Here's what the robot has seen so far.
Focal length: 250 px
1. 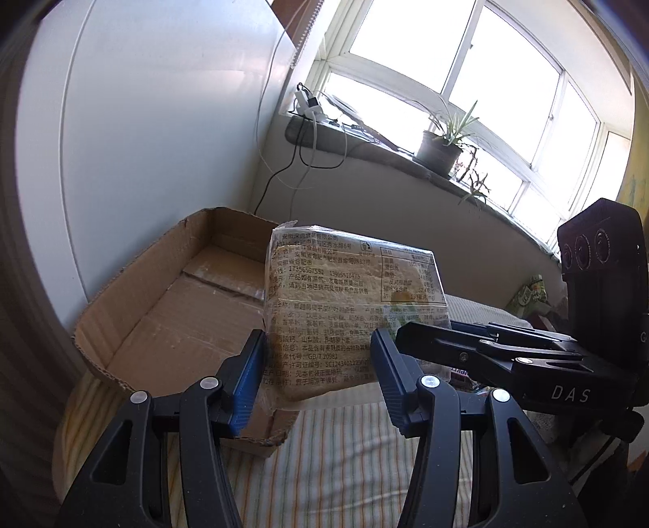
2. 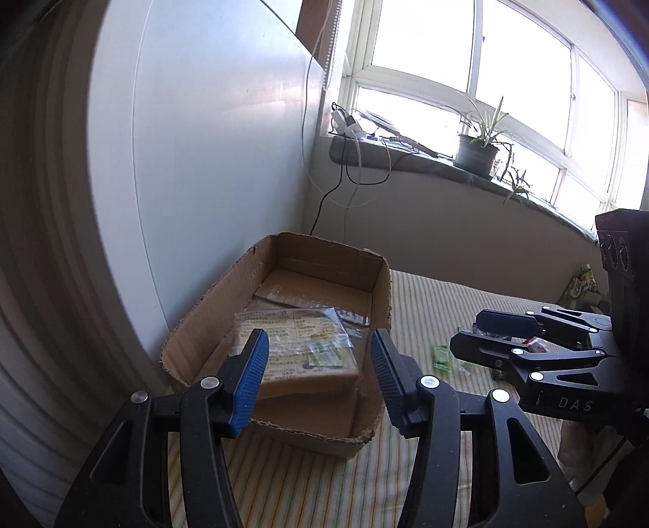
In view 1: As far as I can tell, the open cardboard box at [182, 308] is 9.2 inches from the camera.
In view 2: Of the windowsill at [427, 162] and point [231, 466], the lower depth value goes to point [231, 466].
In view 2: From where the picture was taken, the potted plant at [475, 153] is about 23.5 inches away.
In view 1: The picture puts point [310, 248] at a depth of 5.1 inches.
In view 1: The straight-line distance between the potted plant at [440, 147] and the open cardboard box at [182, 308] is 30.3 inches.
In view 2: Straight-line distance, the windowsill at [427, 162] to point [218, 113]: 23.9 inches.
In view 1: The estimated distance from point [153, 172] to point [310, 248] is 7.9 inches.
